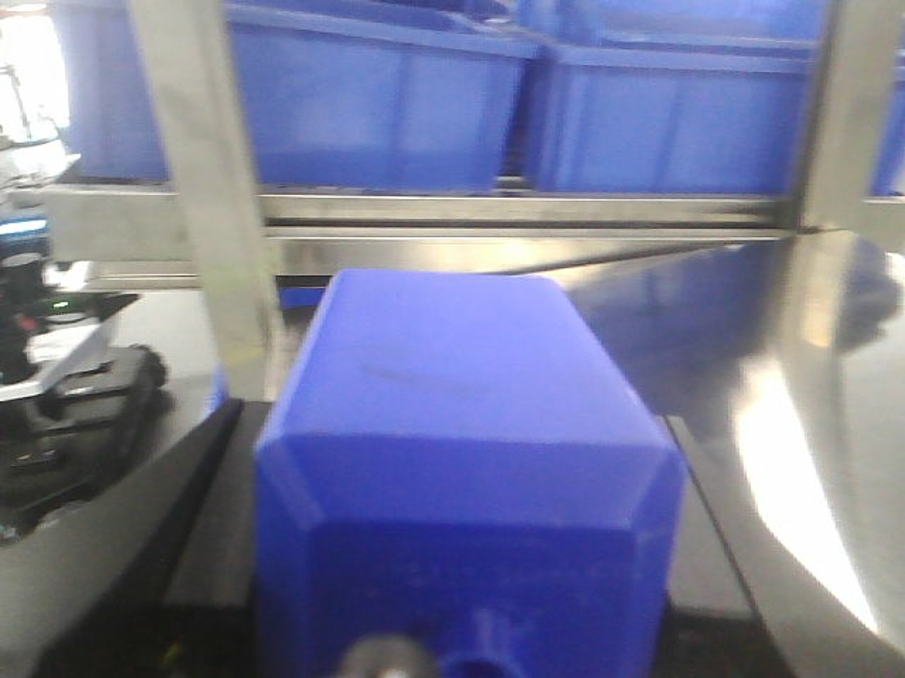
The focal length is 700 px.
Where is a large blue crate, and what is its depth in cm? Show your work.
Location: (470, 480)
Edge pixels: (258, 474), (685, 474)
Apparent size = 685 - 258 = 427 px
Real size ~ 4.3 cm
Depth = focal length * real size / apparent size = 700 * 4.3 / 427 = 7.0 cm
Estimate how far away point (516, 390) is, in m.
0.082
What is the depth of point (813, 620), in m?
0.069
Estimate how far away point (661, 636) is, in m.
0.073
